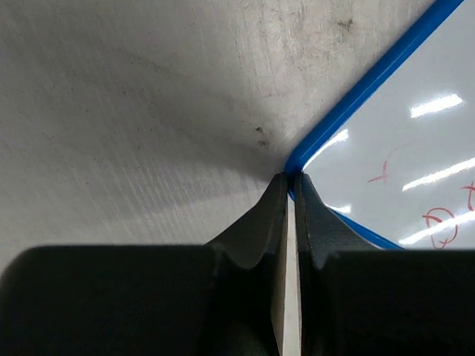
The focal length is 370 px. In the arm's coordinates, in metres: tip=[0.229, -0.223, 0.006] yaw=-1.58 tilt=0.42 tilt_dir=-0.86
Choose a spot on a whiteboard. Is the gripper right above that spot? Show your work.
Whiteboard: at (465, 149)
Going straight down, the gripper lands at: (279, 180)
Error right in the picture ≈ 0.093 m
Error up in the picture ≈ -0.003 m
Picture right, in the arm's axes = (cos(yaw), sin(yaw)) = (cos(-1.58), sin(-1.58)) = (-0.009, -1.000)
Picture up, in the arm's axes = (-sin(yaw), cos(yaw)) = (1.000, -0.009)
Move = error right · picture right + error up · picture up = 0.093 · (-0.009, -1.000) + (-0.003) · (1.000, -0.009) = (-0.004, -0.093) m
Target = tip + move = (0.229, -0.223) + (-0.004, -0.093) = (0.225, -0.316) m
Length of the move = √((-0.004)² + (-0.093)²) = 0.093 m
Lined up (within 0.02 m)? 0.093 ≥ 0.02, so no
